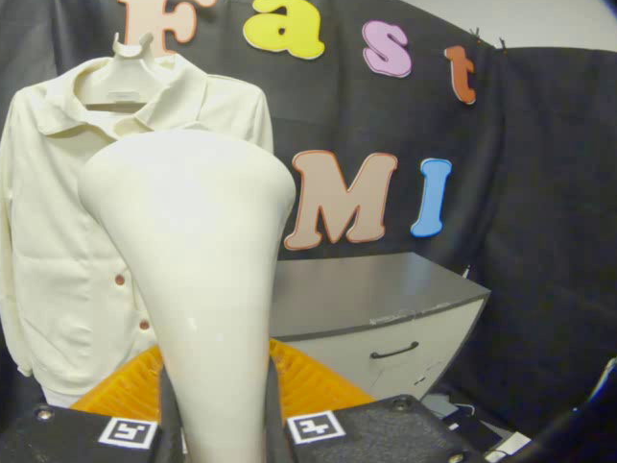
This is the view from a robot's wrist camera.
The grey-topped cabinet near x=369, y=296 vs the cream button-up shirt near x=58, y=233, which is nearer the lens? Answer in a sentence. -> The cream button-up shirt is the nearer one.
What is the depth value of the drawer handle near x=393, y=350? A rough figure will do. Answer in a sentence. -> The drawer handle near x=393, y=350 sits about 22 inches away.
Do you think the spot at pixel x=73, y=137 or the spot at pixel x=359, y=70 is closer to the camera? Answer in a sentence. -> I'd say the spot at pixel x=73, y=137.
